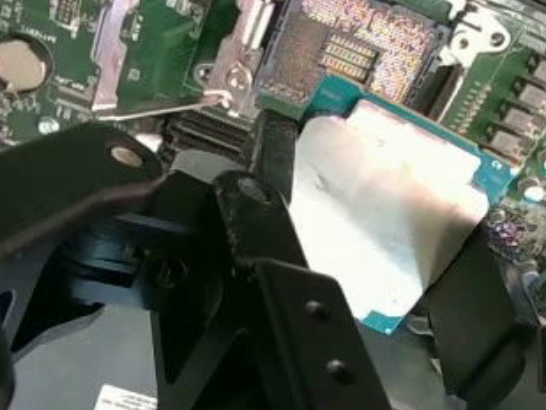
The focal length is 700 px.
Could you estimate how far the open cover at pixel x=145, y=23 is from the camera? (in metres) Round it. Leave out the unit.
0.26
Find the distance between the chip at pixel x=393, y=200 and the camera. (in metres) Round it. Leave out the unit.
0.14
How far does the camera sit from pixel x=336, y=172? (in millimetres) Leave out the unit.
138
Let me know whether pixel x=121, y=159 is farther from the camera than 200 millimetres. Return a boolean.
false
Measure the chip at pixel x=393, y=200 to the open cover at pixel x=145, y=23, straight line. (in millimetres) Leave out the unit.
157
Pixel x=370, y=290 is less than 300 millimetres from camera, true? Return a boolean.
true
